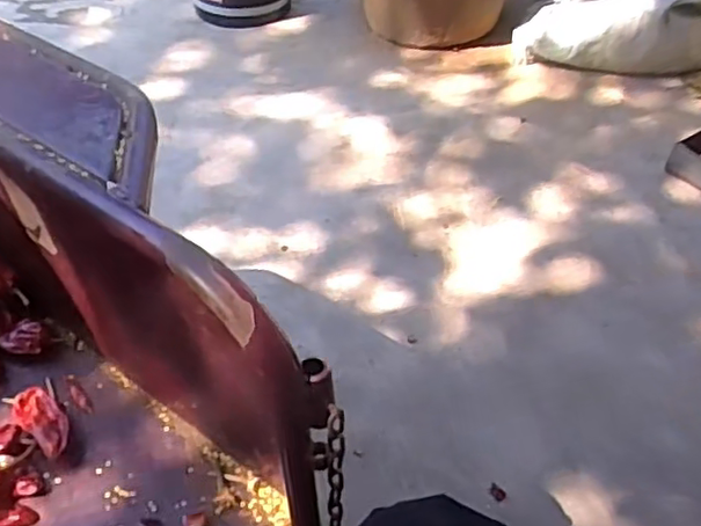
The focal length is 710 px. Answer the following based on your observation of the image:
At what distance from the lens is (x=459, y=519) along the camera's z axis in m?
0.438

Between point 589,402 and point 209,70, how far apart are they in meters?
1.182

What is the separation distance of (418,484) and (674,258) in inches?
26.07

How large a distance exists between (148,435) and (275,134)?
1.063m

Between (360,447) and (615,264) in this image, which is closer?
(360,447)

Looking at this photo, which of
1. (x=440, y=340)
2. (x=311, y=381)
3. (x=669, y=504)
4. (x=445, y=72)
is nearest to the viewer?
(x=311, y=381)

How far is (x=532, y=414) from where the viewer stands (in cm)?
106.1

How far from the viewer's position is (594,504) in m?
0.951

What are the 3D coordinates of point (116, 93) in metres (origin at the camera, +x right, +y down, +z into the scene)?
(-0.151, -0.109, 0.465)

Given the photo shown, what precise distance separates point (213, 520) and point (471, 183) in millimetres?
1045

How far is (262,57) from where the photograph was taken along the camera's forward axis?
5.809 ft

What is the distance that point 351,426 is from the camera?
1036 mm

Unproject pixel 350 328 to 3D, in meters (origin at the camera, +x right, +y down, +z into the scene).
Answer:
(0.000, 0.107, 1.154)

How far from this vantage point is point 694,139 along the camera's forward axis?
4.720 ft

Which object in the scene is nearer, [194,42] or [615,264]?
[615,264]

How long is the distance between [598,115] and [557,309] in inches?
23.23

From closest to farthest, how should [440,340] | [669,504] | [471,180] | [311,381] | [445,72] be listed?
1. [311,381]
2. [669,504]
3. [440,340]
4. [471,180]
5. [445,72]

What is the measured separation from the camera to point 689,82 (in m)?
1.687

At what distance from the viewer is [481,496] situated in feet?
3.130

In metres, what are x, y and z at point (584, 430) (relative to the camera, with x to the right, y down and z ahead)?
(0.350, 0.251, 1.058)

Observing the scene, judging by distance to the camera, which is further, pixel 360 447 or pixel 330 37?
pixel 330 37

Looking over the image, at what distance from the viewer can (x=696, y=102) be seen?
1543 mm

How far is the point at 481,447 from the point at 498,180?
24.11 inches
